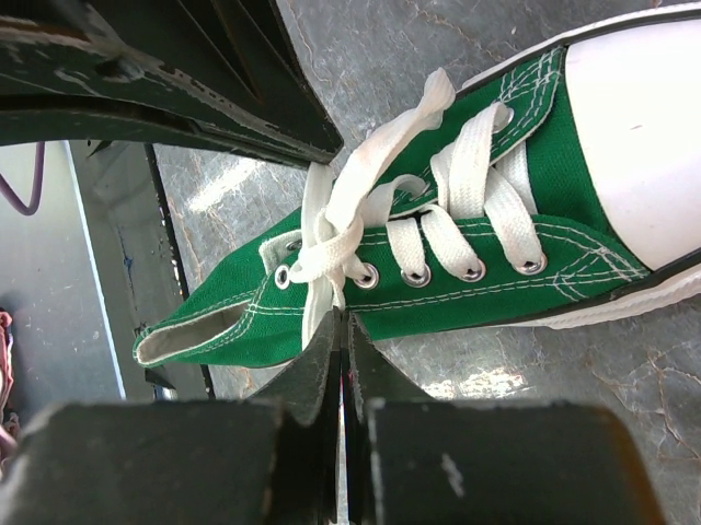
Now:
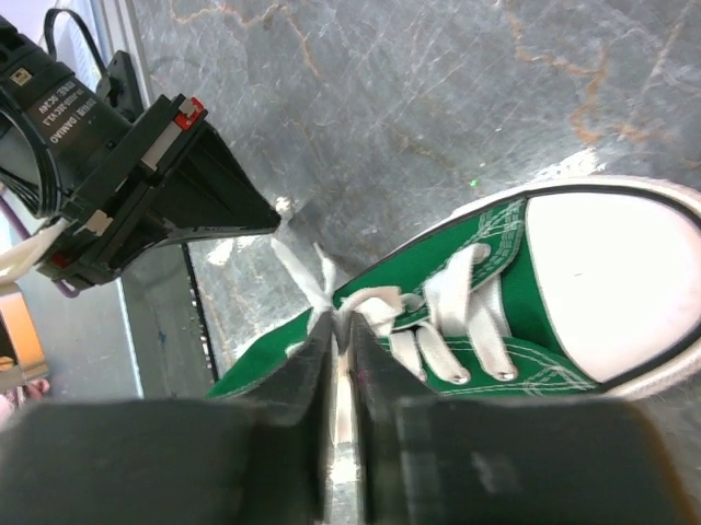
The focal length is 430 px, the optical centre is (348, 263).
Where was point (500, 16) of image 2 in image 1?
out of view
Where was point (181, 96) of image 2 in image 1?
out of view
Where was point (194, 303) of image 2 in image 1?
[163, 223]
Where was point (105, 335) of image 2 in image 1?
[68, 263]
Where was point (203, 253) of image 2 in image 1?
[172, 164]
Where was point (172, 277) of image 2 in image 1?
[138, 194]
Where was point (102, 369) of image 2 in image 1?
[66, 300]
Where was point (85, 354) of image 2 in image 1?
[48, 285]
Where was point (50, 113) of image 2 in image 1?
out of view
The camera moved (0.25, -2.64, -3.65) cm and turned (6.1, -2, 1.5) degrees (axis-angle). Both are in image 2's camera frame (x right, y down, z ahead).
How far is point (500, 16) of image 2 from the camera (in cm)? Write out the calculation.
In image 1: out of view, so can't triangulate
Depth ≈ 20.4 cm
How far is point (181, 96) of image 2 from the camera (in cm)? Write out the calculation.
In image 1: out of view, so can't triangulate
Depth ≈ 21.1 cm
